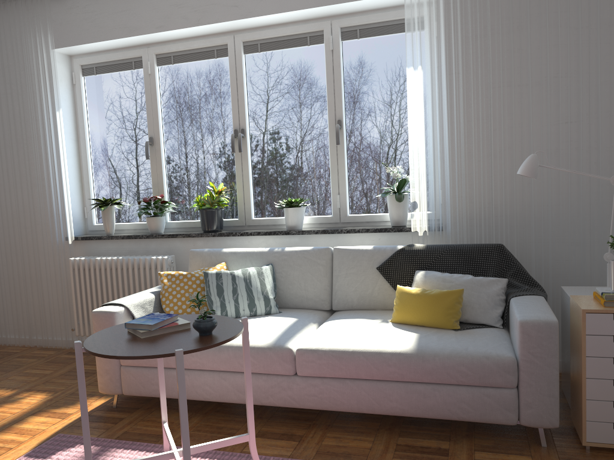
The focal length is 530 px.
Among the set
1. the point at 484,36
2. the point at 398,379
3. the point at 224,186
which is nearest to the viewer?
the point at 398,379

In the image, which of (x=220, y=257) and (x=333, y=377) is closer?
(x=333, y=377)

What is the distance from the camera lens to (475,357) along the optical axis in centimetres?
242

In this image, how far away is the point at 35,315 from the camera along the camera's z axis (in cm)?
448

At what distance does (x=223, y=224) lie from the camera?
421 cm

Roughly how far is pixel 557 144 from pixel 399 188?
1.01 meters

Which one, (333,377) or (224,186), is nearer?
(333,377)

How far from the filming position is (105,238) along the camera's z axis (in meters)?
4.26

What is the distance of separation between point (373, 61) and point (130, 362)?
257 centimetres

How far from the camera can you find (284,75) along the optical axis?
13.1 ft

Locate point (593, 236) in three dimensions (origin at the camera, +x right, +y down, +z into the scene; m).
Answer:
(1.72, -0.02, 3.19)

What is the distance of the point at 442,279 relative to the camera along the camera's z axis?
2.99m

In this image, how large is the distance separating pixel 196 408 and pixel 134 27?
9.32ft

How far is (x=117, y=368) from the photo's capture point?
119 inches

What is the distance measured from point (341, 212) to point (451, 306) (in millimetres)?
1390

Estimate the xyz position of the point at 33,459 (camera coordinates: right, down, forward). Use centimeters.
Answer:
(-130, 104, 252)

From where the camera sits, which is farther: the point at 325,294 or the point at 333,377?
the point at 325,294

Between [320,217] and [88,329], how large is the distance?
79.7 inches

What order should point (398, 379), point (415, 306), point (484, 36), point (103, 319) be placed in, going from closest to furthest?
point (398, 379) → point (415, 306) → point (103, 319) → point (484, 36)

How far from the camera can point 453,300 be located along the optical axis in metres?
2.75

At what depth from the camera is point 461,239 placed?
340cm

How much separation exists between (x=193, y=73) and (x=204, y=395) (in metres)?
2.56

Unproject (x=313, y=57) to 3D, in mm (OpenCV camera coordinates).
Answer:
(46, -1334, 3903)
